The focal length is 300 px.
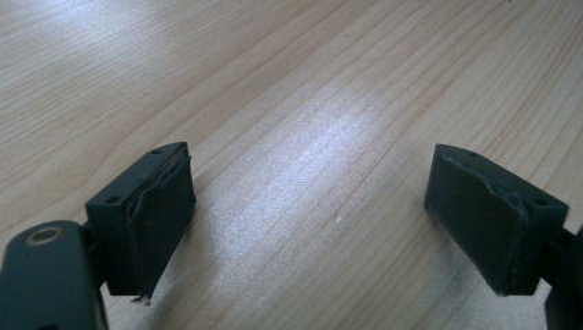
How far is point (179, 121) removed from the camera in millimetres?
116

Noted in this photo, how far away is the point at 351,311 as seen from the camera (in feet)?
0.294

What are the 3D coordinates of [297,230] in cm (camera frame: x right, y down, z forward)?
(0.2, 2.2, 10.0)

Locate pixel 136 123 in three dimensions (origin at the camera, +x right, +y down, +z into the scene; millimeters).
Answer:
(-60, -16, 116)

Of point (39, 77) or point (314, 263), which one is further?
point (39, 77)

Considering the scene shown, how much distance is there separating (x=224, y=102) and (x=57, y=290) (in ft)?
0.291

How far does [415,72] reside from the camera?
0.129m

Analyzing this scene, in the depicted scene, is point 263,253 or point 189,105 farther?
point 189,105

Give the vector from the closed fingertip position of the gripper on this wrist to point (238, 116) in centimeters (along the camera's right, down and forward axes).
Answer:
(-3.1, -2.1, 0.6)

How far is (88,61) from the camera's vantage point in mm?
128

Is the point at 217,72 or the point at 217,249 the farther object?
the point at 217,72

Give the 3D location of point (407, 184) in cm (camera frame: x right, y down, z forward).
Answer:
(4.2, 0.7, 10.7)

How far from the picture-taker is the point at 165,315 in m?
0.088

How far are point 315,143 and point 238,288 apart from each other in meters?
0.057

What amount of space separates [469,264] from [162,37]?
0.498 feet

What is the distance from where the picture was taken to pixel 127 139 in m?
0.113

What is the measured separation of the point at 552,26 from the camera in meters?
0.143

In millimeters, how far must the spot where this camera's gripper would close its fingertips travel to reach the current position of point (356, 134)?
21

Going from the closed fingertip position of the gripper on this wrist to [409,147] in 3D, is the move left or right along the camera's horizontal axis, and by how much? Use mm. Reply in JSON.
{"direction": "right", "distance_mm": 35}

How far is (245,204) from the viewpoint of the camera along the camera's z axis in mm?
103

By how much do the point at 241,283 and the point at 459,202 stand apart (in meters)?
0.066

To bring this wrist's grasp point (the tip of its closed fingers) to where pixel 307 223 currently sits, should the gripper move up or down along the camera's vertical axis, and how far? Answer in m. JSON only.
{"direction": "down", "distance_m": 0.018}

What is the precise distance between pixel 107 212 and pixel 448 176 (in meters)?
0.069

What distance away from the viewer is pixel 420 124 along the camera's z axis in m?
0.118

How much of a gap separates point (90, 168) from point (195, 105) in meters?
0.045
